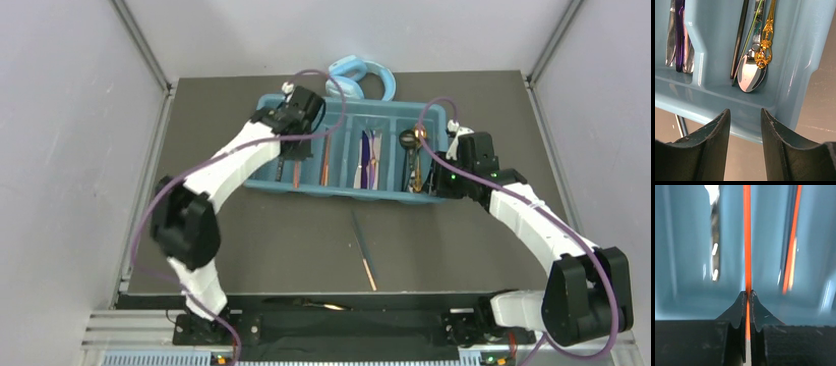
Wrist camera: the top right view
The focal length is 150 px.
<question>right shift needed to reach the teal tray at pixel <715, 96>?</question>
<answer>No</answer>
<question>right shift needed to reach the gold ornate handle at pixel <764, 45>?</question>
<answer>Yes</answer>
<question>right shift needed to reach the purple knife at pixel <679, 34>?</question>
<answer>No</answer>
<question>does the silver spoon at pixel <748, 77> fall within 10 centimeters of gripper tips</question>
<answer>Yes</answer>
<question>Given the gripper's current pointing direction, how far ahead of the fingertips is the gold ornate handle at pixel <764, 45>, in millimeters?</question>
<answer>101 millimeters in the pointing direction.</answer>
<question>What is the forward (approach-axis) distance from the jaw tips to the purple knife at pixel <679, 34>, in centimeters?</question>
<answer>15.1 centimeters ahead.</answer>
